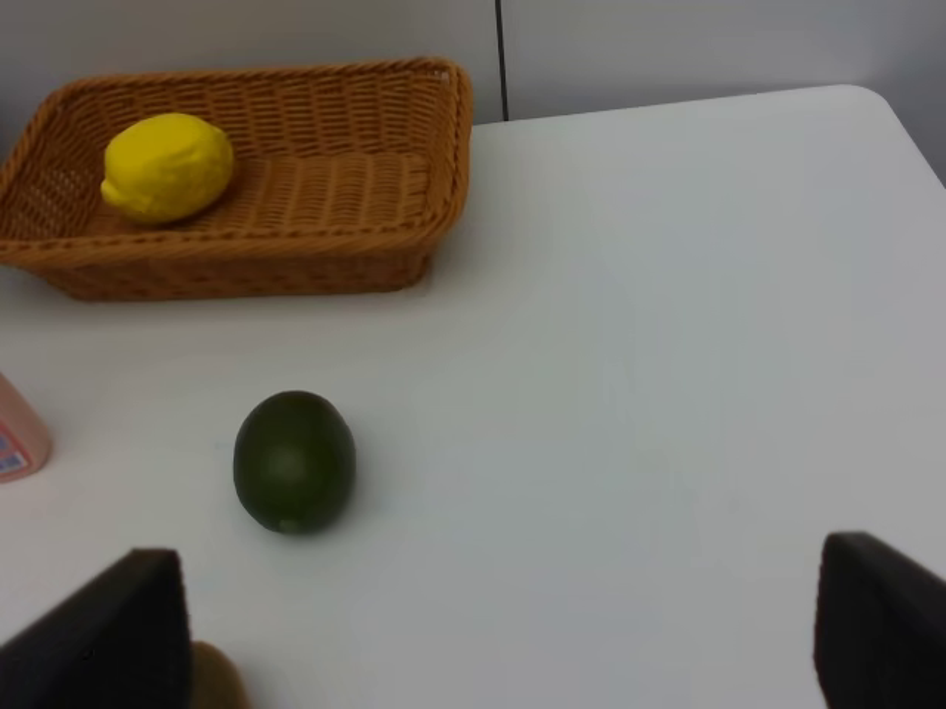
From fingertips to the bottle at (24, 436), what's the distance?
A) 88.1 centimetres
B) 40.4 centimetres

B

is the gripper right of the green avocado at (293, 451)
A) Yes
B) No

A

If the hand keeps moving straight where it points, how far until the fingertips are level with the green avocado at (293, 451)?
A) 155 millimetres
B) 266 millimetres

B

